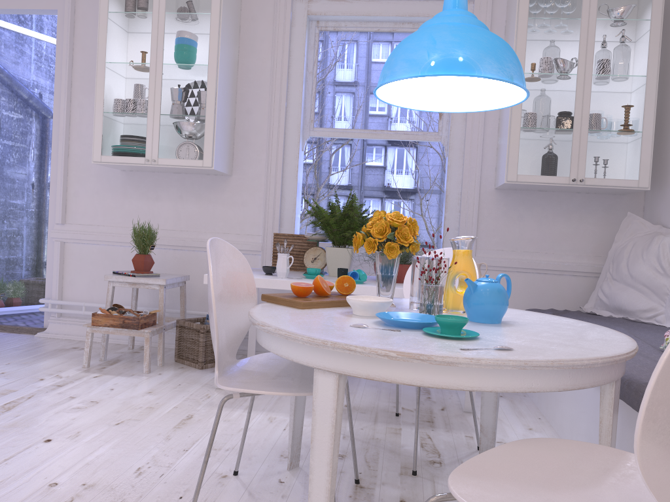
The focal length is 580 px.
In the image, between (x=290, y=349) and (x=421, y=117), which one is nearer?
(x=290, y=349)

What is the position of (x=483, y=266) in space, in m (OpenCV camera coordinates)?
(0.98, 0.10, 3.85)

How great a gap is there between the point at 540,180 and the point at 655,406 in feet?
9.25

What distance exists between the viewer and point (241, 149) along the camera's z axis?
405cm

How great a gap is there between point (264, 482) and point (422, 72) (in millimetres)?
1499

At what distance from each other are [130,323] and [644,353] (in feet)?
8.56

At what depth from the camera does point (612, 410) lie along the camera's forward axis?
147 cm

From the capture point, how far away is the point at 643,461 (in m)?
0.81

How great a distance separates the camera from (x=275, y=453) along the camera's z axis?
7.46 feet

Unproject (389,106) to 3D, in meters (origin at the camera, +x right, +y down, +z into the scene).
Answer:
(0.38, -1.01, 4.06)

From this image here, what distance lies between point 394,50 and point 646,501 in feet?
5.25

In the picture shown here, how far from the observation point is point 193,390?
121 inches

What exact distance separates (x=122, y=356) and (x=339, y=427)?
2746 mm

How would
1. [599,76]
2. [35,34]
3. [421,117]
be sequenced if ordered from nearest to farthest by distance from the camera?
1. [599,76]
2. [421,117]
3. [35,34]

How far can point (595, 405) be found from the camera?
7.33 feet

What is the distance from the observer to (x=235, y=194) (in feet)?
13.3

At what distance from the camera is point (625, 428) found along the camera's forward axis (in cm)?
193

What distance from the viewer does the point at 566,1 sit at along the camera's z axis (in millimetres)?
3387

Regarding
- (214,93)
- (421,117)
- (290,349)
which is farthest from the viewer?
(421,117)

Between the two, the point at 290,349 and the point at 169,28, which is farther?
the point at 169,28

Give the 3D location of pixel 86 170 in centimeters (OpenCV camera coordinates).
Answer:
(-180, -58, 419)

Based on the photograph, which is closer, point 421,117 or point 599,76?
point 599,76

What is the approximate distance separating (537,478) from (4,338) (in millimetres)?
4002
